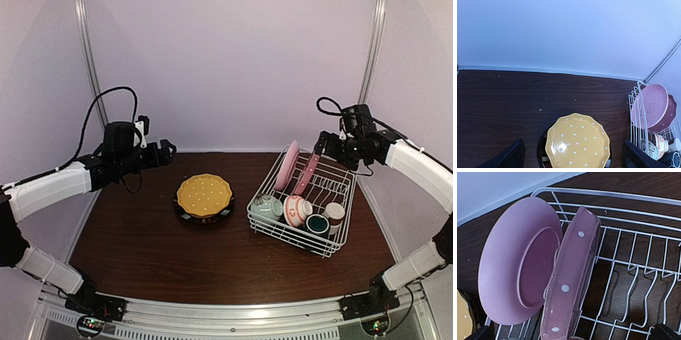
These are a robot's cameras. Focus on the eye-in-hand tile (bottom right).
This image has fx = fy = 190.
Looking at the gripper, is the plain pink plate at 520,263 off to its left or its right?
Left.
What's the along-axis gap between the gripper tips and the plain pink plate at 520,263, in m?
Approximately 0.118 m.
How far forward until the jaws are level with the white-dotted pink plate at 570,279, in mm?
Approximately 70 mm.
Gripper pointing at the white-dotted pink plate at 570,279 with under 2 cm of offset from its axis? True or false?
True.
